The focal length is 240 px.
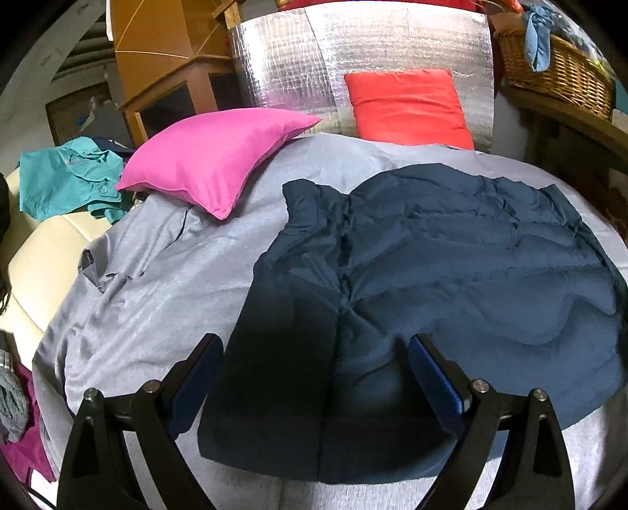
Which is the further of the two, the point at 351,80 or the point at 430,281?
the point at 351,80

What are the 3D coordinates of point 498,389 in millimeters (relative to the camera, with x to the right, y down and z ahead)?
(98, 64, 88)

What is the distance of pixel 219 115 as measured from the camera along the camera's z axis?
444mm

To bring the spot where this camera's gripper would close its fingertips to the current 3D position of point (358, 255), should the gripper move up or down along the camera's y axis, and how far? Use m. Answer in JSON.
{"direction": "up", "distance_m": 0.045}

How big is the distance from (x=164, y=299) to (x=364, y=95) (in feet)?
2.712

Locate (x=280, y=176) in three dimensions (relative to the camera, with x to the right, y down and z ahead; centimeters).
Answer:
(-7.3, -19.8, 48.7)

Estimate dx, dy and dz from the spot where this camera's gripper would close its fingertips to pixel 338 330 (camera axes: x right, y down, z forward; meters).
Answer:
(0.015, 0.003, 0.014)

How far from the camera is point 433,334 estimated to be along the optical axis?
0.123 meters

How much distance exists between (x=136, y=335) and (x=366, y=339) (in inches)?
11.89

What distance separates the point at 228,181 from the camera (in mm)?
380

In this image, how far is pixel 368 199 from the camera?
24.8 centimetres

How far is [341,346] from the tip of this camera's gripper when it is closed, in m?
0.019

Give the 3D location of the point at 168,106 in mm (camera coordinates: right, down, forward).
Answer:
(-536, -603, 617)

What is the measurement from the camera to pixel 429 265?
0.521 ft

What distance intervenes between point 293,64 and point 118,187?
0.733 meters

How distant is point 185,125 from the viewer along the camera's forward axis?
0.422m

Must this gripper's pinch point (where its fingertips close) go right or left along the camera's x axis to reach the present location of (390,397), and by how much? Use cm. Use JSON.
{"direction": "right", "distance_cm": 3.9}

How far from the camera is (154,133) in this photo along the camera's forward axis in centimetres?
70.7

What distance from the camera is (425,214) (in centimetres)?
20.1

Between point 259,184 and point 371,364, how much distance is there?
1.530 feet

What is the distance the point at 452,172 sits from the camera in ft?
0.754

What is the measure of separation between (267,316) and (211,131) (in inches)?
16.92

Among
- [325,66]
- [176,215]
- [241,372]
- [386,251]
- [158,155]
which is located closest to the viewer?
[241,372]

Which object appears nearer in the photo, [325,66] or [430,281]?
[430,281]

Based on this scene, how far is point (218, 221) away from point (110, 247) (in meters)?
0.286

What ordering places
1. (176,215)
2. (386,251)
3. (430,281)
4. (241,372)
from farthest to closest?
(176,215) > (386,251) > (430,281) > (241,372)

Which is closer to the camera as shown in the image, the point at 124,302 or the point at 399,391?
the point at 399,391
